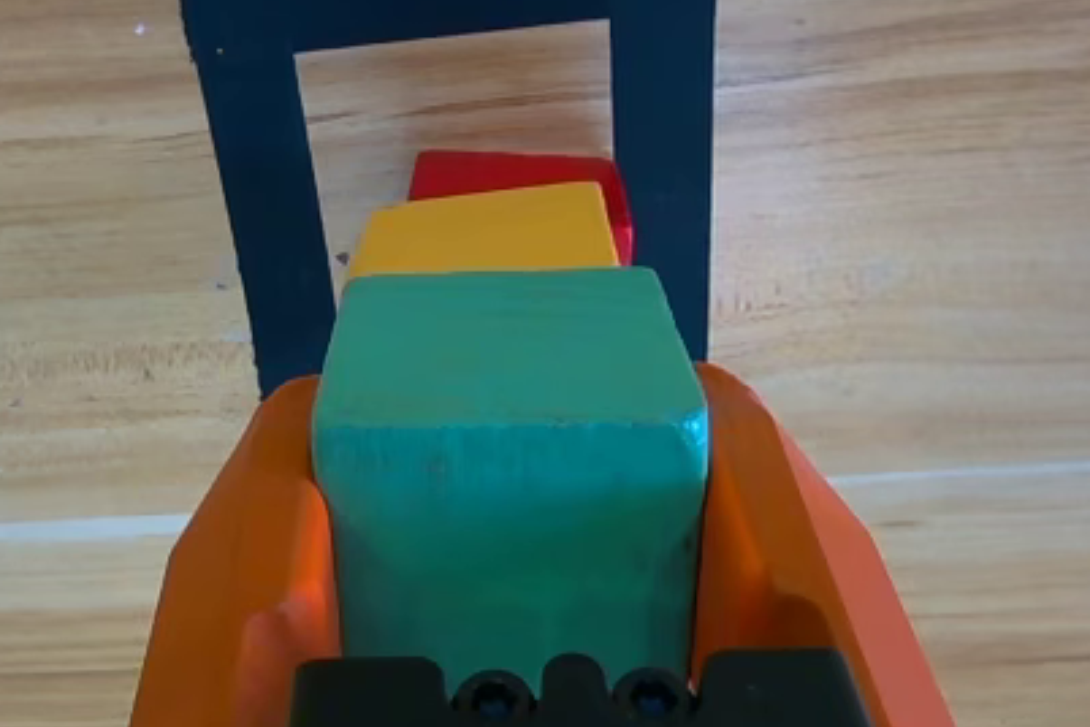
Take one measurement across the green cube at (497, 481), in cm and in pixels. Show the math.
True size ≈ 4.0 cm
Endpoints: (322, 487), (706, 474)
Size in the image = sqrt((706 - 322)^2 + (487 - 474)^2) = 384 px
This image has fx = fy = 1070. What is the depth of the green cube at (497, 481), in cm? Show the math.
Depth = focal length * true size / size in the image = 1070 * 4.0 / 384 = 11.1 cm
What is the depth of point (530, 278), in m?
0.134
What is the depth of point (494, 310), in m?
0.128
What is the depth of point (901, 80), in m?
0.207
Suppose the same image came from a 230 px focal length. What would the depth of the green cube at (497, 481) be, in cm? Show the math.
Depth = focal length * true size / size in the image = 230 * 4.0 / 384 = 2.4 cm
